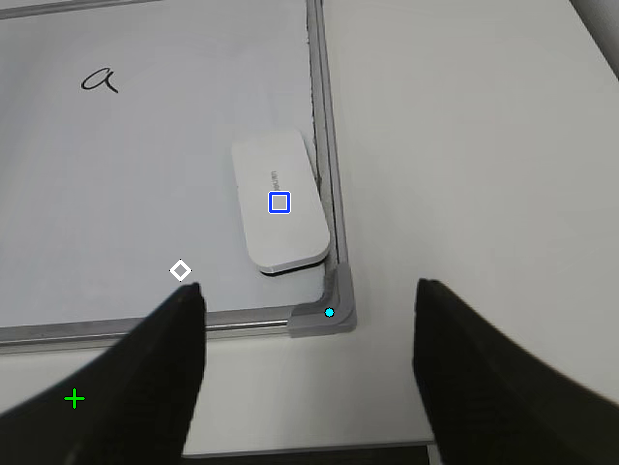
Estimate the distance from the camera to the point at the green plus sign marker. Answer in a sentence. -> It's 71 millimeters away.
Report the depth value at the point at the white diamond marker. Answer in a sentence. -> Its depth is about 369 millimeters.
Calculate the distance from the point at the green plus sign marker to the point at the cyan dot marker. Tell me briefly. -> Approximately 266 millimeters.
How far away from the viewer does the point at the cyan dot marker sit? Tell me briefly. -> 329 millimeters, roughly.
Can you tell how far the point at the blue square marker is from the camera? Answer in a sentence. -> I'd say 382 millimeters.
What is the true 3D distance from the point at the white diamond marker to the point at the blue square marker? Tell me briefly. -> Estimated: 93 millimeters.
